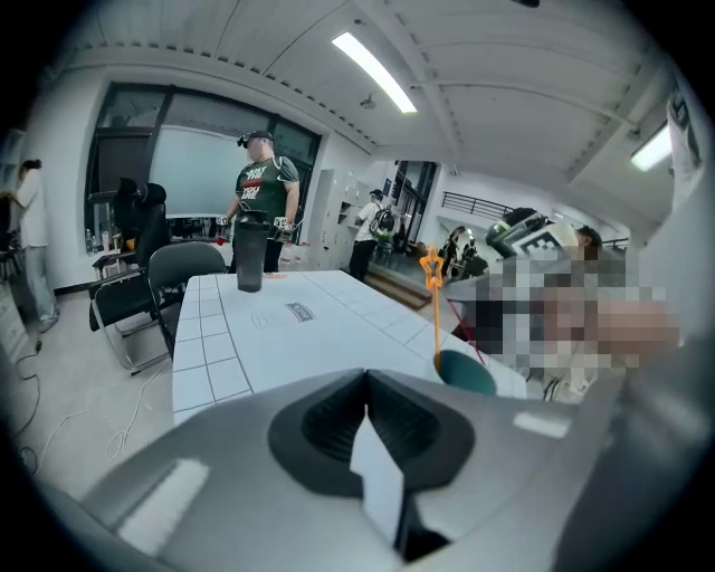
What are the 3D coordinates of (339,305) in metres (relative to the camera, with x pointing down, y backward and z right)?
(0.059, -0.481, -0.065)

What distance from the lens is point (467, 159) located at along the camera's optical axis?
2199 mm

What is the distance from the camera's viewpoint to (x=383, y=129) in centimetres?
242.5

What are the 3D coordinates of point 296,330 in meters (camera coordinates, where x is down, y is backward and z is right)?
(0.094, -0.334, -0.136)

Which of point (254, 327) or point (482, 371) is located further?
point (254, 327)

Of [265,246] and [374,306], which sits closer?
[265,246]

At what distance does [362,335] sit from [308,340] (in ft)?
0.40

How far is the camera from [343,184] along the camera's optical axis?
2638 millimetres

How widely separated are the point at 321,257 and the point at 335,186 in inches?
48.99

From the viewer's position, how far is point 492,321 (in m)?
0.20

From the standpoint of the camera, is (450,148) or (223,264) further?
(450,148)

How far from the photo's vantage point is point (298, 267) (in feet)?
9.49

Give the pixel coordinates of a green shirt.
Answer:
(263, 191)

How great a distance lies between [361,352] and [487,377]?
0.740ft

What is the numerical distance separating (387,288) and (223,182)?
3.14 m

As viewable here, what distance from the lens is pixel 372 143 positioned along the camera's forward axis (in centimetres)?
305.7

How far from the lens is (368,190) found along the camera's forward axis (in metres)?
3.09

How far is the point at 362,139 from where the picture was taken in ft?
9.29
